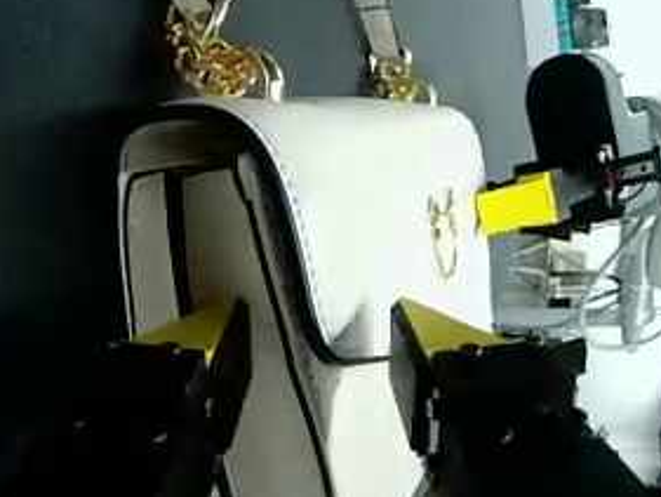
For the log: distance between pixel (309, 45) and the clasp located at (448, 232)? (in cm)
My estimate is 9.8 cm.

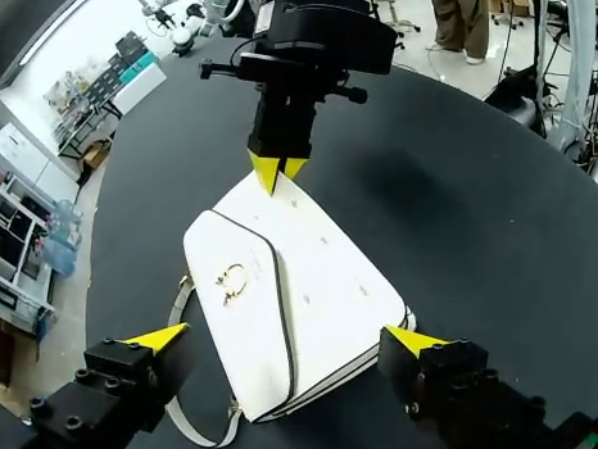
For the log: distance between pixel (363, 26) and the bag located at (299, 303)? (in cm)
My estimate is 18.0 cm.

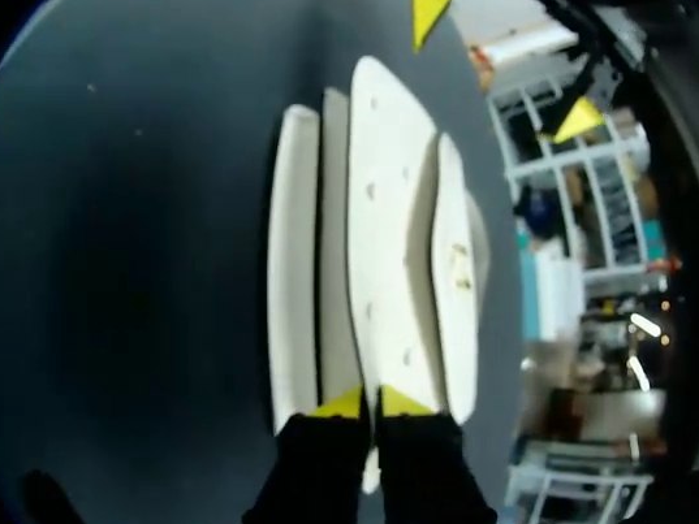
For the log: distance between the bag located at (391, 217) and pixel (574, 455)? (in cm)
My estimate is 346.0 cm.

